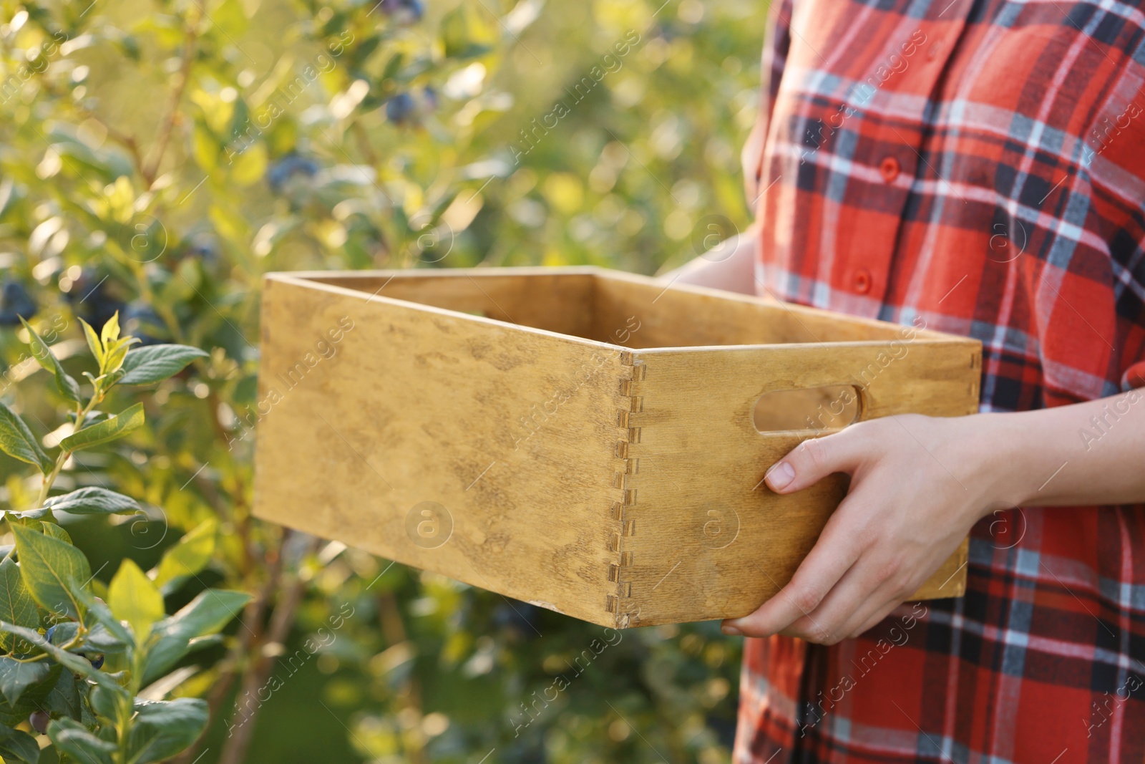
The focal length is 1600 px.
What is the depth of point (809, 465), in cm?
84.3
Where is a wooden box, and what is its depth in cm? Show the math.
Location: (575, 429)
Opposite edges: (260, 412), (970, 412)
Size in pixels = 970 − 260 = 710 px
Actual size ≈ 39.0 cm
Depth = focal length × actual size / size in pixels = 1600 × 39.0 / 710 = 87.9 cm
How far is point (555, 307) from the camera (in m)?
1.121
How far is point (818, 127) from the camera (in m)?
1.061
